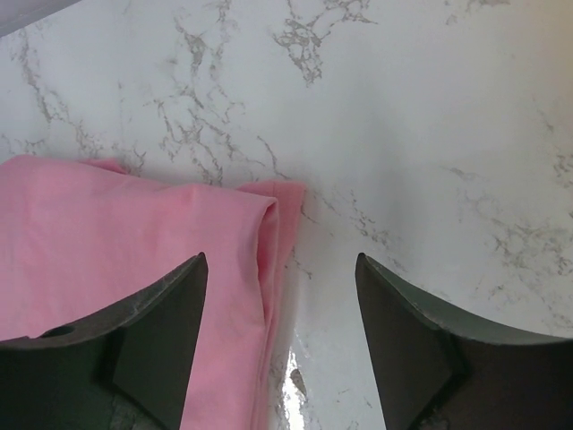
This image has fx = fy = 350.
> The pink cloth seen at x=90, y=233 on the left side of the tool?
yes
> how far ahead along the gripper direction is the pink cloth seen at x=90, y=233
0.057 m
